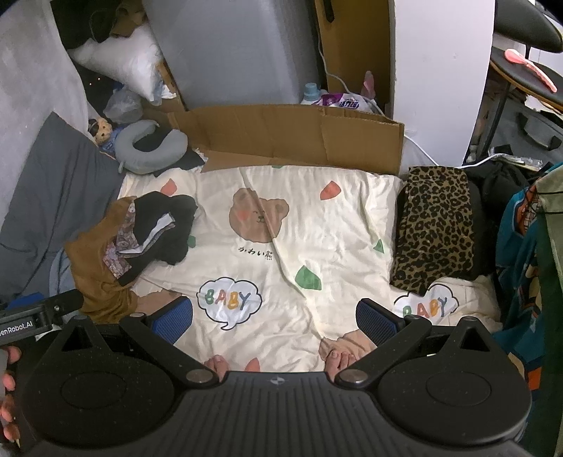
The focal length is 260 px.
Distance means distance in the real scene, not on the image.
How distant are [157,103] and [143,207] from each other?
41.6 centimetres

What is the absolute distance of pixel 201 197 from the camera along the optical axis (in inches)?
34.80

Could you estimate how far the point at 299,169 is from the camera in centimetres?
86.6

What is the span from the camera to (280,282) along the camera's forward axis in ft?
2.248

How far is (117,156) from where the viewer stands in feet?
2.826

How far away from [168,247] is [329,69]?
2.813ft

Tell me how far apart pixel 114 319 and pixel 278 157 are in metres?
0.797

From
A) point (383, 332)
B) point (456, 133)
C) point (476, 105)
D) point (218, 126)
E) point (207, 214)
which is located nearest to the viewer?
point (383, 332)

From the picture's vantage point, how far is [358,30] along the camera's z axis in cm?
65.2

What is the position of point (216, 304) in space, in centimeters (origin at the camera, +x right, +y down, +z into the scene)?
(-16.9, 17.8, 69.0)

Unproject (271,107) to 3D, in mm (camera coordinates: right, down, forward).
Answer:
(-21, -419, 760)

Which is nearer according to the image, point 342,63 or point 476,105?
point 476,105

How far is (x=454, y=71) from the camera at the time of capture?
41.6 cm

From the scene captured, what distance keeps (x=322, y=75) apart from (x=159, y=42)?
0.651m

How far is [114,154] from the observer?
88.2 centimetres

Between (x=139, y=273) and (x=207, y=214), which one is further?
(x=207, y=214)

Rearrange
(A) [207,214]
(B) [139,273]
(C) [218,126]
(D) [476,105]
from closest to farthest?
(D) [476,105]
(B) [139,273]
(A) [207,214]
(C) [218,126]

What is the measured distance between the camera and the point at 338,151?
789 millimetres

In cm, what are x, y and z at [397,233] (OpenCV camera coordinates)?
(31.3, -1.5, 64.2)

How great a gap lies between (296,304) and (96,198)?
32.52 inches

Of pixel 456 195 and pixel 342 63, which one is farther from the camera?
pixel 342 63

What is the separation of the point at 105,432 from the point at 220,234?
30.40 inches

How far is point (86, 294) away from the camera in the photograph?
0.633 m
